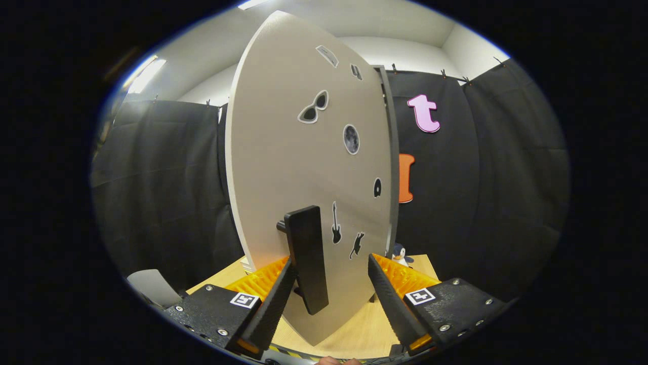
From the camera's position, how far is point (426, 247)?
825mm

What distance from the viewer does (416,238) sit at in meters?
0.84

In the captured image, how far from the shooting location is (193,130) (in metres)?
0.86

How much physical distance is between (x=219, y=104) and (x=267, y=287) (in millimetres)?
1657

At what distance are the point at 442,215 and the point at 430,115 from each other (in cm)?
64.2

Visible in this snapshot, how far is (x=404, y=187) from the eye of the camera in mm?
824

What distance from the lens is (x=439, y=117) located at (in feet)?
2.24

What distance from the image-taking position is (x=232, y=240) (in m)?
1.03

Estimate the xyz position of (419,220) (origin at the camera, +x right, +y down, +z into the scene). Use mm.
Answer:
(514, 204, 822)

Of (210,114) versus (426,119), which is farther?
(210,114)

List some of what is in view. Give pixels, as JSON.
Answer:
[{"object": "door handle", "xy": [307, 258]}]

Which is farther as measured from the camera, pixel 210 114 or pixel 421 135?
pixel 210 114

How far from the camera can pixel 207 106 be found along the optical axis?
0.94 meters

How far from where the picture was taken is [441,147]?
0.72 meters

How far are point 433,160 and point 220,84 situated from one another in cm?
201.7

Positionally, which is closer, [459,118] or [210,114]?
[459,118]

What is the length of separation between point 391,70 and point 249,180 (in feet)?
3.55

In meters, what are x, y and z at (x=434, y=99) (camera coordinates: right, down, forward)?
(0.598, -0.583, 0.664)
